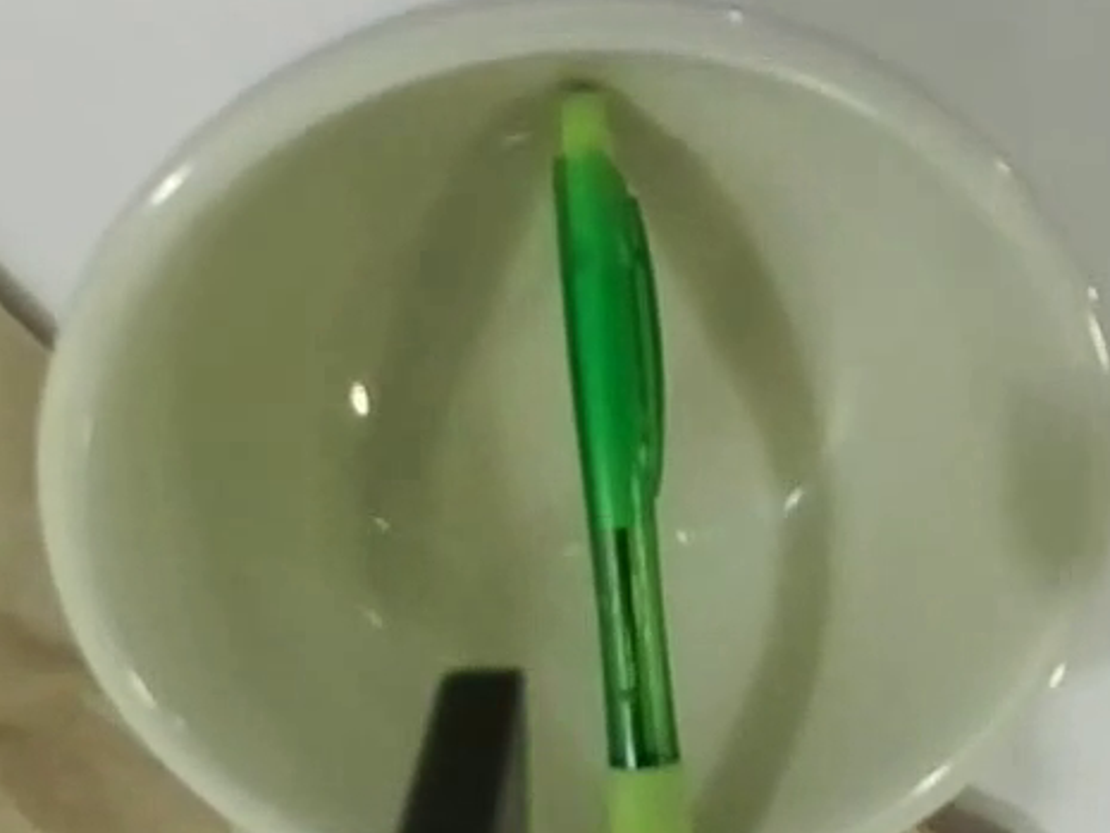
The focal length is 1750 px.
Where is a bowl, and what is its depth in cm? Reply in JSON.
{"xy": [304, 449], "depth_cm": 25.4}
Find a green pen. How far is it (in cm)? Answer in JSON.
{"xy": [602, 235], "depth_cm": 23.6}
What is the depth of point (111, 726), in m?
0.292
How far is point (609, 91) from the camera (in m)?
0.232
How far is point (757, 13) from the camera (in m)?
0.245
